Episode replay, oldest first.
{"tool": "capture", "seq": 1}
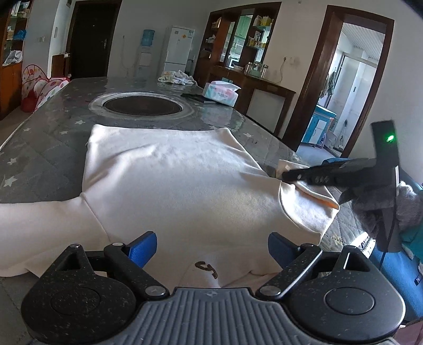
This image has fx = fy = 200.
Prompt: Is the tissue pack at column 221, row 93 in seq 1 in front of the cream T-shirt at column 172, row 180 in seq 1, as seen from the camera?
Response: nope

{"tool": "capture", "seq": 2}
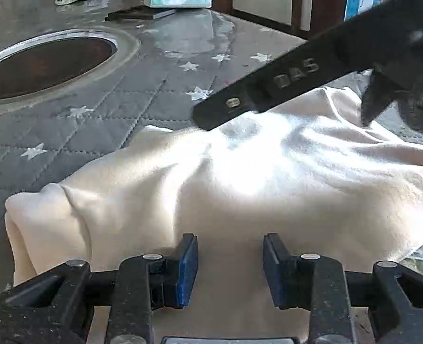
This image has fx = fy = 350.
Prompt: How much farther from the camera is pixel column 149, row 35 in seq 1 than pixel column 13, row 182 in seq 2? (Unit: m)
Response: 2.83

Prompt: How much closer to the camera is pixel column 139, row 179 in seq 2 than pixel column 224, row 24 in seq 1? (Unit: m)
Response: 2.85

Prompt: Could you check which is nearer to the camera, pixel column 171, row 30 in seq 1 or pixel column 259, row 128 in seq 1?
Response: pixel column 259, row 128 in seq 1

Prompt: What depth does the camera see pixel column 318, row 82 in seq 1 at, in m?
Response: 1.80

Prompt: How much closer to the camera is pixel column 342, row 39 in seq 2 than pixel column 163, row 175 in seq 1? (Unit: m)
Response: 0.13

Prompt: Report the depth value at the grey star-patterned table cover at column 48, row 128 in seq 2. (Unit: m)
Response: 0.31

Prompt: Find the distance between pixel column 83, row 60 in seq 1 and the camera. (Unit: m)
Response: 2.85

